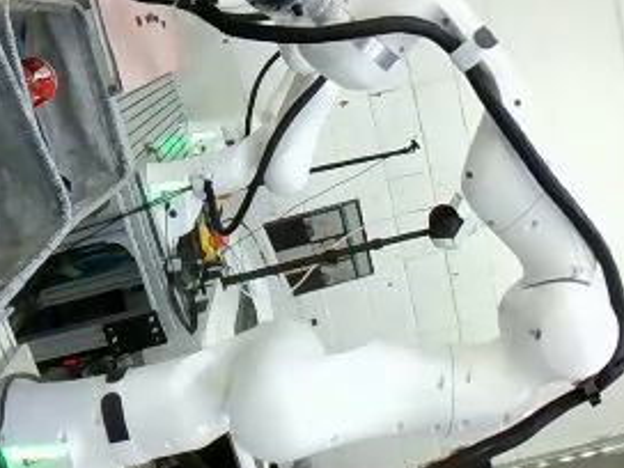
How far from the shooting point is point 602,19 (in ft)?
11.197

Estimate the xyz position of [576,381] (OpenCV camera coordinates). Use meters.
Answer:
(0.295, 0.159, 0.879)

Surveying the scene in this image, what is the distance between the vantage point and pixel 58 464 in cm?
88.6

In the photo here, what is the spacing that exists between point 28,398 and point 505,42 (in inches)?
118.59

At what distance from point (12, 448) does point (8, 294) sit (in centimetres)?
46.1

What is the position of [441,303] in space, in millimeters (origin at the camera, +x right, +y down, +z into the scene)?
(601, 317, 3800)

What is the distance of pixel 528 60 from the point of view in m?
3.515

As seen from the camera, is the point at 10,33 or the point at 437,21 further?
the point at 437,21

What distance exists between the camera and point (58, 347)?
2.135 metres

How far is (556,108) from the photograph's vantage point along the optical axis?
356.6 cm

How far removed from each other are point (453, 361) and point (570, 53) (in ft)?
9.547

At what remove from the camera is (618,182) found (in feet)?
11.947

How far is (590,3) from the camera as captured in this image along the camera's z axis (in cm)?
339.9

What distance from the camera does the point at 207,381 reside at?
92.2 centimetres

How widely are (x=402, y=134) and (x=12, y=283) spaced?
3.146 metres

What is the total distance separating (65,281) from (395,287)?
1.929 m

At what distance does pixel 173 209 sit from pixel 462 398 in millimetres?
1341

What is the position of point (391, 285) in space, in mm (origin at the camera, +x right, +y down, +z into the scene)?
(363, 232, 3776)

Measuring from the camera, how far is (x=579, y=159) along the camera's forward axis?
3631mm

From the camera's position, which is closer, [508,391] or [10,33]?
[10,33]
